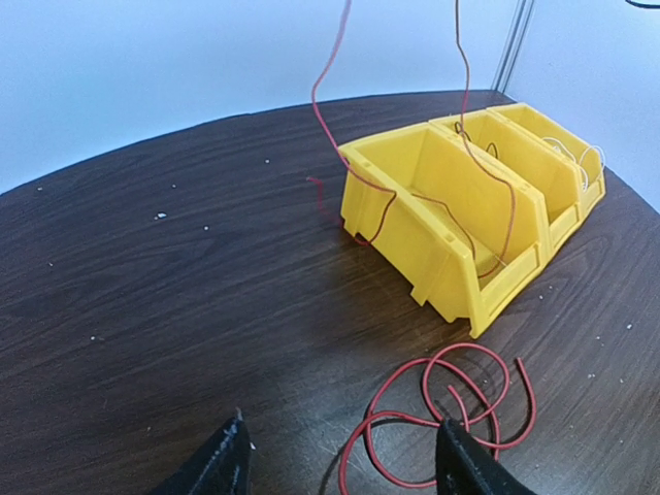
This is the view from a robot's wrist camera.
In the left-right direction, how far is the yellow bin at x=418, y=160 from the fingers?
For the yellow bin at x=418, y=160: 3.1 inches to the right.
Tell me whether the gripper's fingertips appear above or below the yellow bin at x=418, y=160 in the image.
The gripper's fingertips appear below the yellow bin at x=418, y=160 in the image.
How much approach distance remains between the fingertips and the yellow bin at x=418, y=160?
About 11.9 inches.
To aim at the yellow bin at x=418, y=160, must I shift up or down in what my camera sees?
Looks like up.
